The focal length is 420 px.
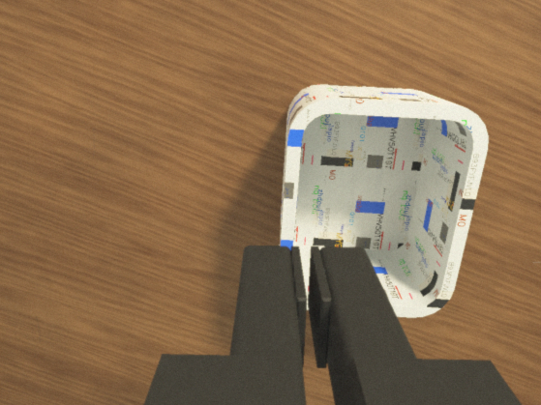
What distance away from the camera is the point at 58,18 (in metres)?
0.233

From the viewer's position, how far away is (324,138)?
9.81 inches

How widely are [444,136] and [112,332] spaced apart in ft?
0.852

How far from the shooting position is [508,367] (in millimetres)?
308

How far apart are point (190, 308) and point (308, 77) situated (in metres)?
0.177

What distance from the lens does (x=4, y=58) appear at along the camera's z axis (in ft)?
0.792

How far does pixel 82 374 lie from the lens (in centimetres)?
32.5

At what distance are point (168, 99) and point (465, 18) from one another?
170 millimetres

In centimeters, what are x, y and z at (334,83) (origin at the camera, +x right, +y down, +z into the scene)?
(3.7, -6.8, 24.1)

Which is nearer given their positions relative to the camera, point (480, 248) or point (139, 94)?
point (139, 94)

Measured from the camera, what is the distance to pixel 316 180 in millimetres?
259

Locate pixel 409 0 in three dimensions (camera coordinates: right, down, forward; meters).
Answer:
(0.074, -0.108, 0.224)

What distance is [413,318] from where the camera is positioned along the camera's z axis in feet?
0.970

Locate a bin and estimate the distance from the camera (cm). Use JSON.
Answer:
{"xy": [383, 185], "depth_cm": 25.8}

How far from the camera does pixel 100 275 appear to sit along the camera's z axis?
29.2 cm

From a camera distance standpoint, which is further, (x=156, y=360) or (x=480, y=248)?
(x=156, y=360)

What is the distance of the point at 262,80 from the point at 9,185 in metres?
0.177
